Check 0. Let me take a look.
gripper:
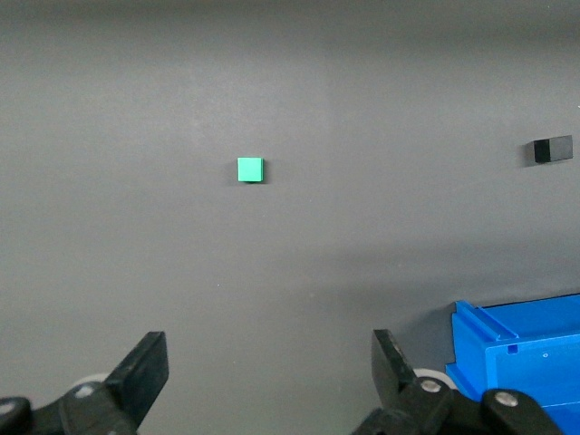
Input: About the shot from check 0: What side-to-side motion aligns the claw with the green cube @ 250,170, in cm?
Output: I need to move sideways to line up with the green cube @ 250,170, and the move is 5.6 centimetres left.
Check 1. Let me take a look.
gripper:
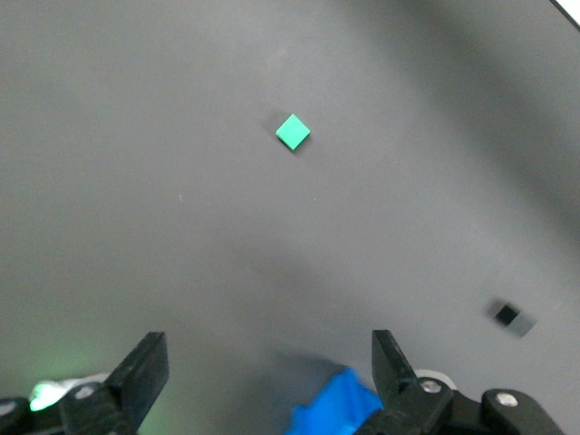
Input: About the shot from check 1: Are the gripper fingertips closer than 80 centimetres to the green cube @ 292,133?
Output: yes
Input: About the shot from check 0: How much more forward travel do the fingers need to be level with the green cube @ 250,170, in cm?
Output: The along-axis distance from the fingertips to the green cube @ 250,170 works out to 39.1 centimetres.
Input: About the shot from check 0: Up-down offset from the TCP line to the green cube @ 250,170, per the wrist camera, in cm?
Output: For the arm to point straight at the green cube @ 250,170, its up/down shift in the gripper's own frame is 10.7 centimetres up.
